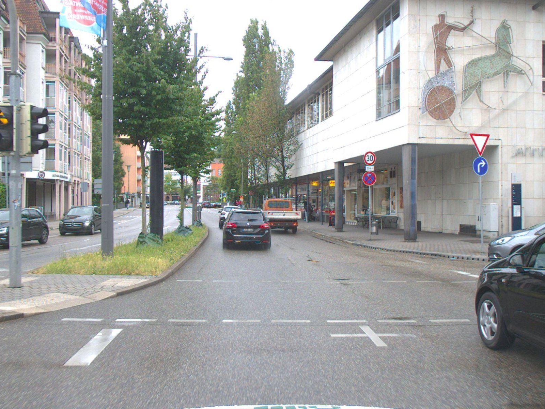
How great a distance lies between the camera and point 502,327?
577 cm

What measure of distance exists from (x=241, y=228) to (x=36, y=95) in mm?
37122

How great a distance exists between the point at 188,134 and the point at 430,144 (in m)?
10.0

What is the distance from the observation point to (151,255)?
14377mm

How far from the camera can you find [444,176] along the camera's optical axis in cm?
2753

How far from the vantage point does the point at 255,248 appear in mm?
21098

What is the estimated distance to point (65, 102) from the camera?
53.7 metres

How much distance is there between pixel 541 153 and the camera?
23117mm

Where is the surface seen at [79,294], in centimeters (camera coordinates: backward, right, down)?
(-917, -322, 143)

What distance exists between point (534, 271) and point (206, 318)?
425 cm

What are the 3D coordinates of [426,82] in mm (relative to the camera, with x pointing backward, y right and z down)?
(-22222, 6233, -4686)

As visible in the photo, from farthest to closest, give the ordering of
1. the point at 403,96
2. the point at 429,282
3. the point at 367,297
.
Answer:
the point at 403,96, the point at 429,282, the point at 367,297

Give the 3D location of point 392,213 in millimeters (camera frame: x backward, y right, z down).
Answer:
(-34105, 7411, 534)

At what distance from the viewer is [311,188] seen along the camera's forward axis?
5183 cm

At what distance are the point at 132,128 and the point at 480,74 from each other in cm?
1443

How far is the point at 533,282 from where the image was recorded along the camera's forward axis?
5.32 meters

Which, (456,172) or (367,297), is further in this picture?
(456,172)

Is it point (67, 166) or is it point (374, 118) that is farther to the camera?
point (67, 166)

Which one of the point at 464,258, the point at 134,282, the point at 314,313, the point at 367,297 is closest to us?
the point at 314,313

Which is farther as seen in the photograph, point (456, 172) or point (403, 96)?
point (456, 172)

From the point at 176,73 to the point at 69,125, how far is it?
45318 mm

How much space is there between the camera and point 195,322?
7352 mm

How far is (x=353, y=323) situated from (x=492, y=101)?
18219mm
